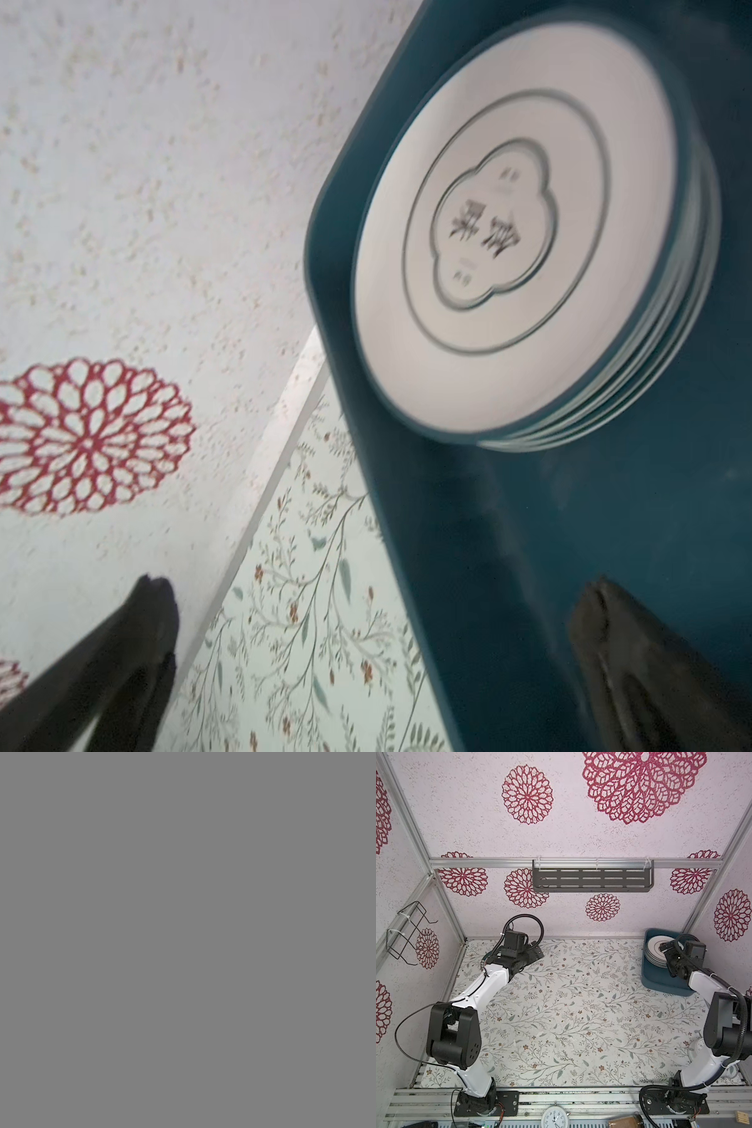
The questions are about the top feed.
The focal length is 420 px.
**Question:** Under 28 cm from my fingertips to the top plate at (516,227)?
**Answer:** yes

